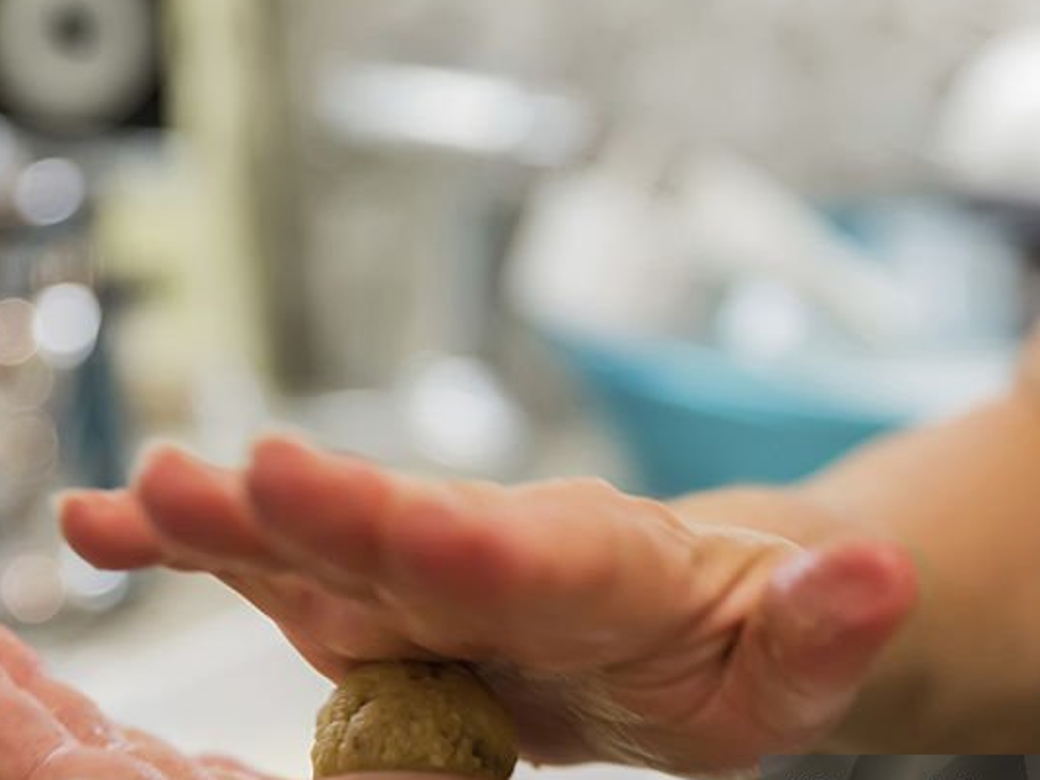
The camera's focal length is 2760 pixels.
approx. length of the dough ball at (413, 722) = 35 mm
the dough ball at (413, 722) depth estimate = 484 mm
